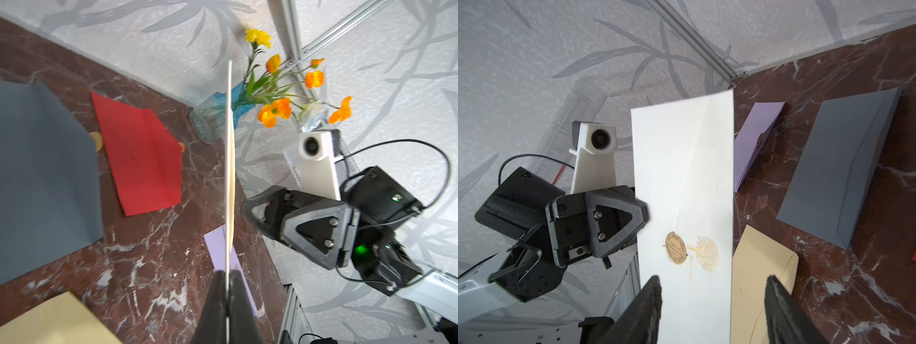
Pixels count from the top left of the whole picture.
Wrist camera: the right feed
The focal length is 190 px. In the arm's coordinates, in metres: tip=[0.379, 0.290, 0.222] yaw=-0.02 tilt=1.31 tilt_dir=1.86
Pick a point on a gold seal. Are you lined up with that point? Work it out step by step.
Gold seal: pixel (676, 247)
Going straight down, the gripper lands at: (865, 322)
Error right in the picture ≈ -0.057 m
Error up in the picture ≈ 0.037 m
Picture right, in the arm's axes = (cos(yaw), sin(yaw)) = (cos(-0.02), sin(-0.02)) = (1.000, -0.020)
Picture up, in the arm's axes = (-sin(yaw), cos(yaw)) = (0.020, 1.000)
Move = error right · picture right + error up · picture up = -0.057 · (1.000, -0.020) + 0.037 · (0.020, 1.000) = (-0.056, 0.038) m
New position = tip + move = (0.379, 0.290) + (-0.056, 0.038) = (0.323, 0.328) m
Length of the move = √((-0.056)² + 0.038²) = 0.068 m
Lined up (within 0.02 m)? 0.068 ≥ 0.02, so no
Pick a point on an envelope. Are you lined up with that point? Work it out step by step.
Envelope: pixel (684, 178)
Going straight down, the gripper lands at: (865, 322)
Error right in the picture ≈ -0.019 m
Error up in the picture ≈ 0.069 m
Picture right, in the arm's axes = (cos(yaw), sin(yaw)) = (cos(-0.02), sin(-0.02)) = (1.000, -0.020)
Picture up, in the arm's axes = (-sin(yaw), cos(yaw)) = (0.020, 1.000)
Move = error right · picture right + error up · picture up = -0.019 · (1.000, -0.020) + 0.069 · (0.020, 1.000) = (-0.018, 0.069) m
New position = tip + move = (0.379, 0.290) + (-0.018, 0.069) = (0.361, 0.359) m
Length of the move = √((-0.018)² + 0.069²) = 0.071 m
Lined up (within 0.02 m)? 0.071 ≥ 0.02, so no
